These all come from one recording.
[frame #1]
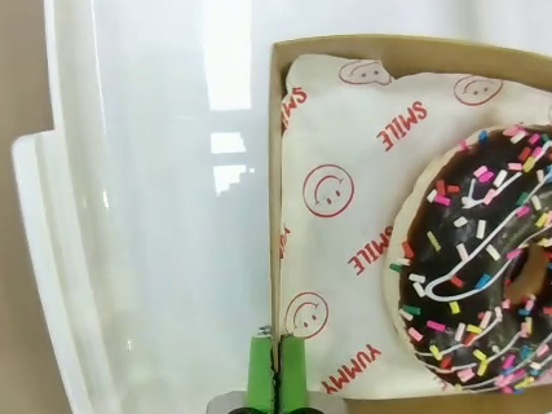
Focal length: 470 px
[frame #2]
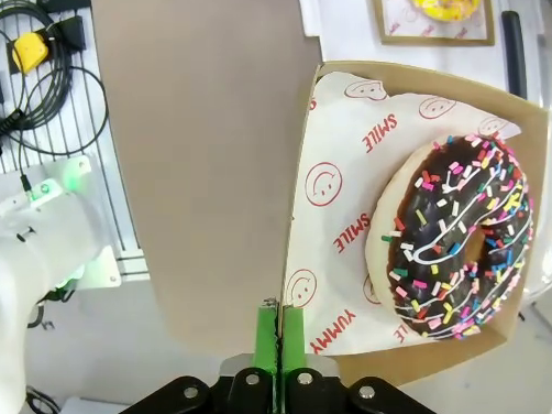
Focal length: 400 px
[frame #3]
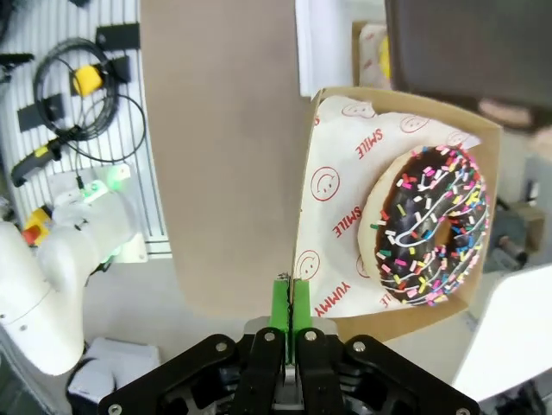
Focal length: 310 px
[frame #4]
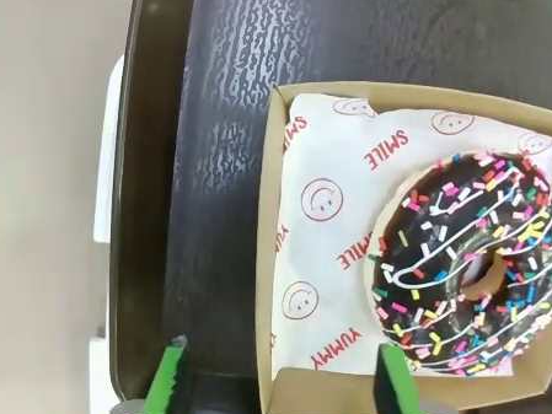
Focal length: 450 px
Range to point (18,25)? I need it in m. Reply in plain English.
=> Measured from the camera, point (18,25) is 0.346 m away.
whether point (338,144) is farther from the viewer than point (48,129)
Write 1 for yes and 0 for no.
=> 0
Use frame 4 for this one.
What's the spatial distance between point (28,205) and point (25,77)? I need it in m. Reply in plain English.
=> The distance from point (28,205) to point (25,77) is 0.122 m.
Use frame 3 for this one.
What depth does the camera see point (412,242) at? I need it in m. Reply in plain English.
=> Relative to the camera, point (412,242) sits at a depth of 0.162 m.
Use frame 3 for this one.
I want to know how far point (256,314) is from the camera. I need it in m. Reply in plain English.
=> The z-distance from the camera to point (256,314) is 0.601 m.
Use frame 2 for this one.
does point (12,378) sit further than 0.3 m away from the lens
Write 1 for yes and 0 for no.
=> 1
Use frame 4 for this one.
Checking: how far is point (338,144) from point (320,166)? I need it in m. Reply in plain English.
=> Measured point to point, point (338,144) and point (320,166) are 0.013 m apart.
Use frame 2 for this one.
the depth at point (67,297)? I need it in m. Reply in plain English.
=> The photo places point (67,297) at a depth of 0.660 m.
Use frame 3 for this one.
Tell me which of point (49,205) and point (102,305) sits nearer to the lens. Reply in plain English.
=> When point (49,205) and point (102,305) are compared by distance to the camera, the closer is point (49,205).
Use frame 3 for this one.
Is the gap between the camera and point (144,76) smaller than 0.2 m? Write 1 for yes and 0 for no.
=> 0
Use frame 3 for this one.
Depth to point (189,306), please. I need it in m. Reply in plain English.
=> The distance from the camera to point (189,306) is 0.591 m.
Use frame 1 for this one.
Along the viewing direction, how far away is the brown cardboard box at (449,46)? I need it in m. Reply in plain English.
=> The brown cardboard box at (449,46) appears at a camera distance of 0.133 m.
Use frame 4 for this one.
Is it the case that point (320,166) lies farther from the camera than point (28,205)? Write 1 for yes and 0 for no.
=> 0
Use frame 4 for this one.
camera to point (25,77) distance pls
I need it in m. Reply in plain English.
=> From where the picture was taken, point (25,77) is about 0.357 m away.
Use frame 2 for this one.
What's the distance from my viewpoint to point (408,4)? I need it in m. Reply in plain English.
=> Point (408,4) appears at a camera distance of 0.398 m.
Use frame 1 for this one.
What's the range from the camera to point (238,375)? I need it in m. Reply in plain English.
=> From where the picture was taken, point (238,375) is about 0.173 m away.
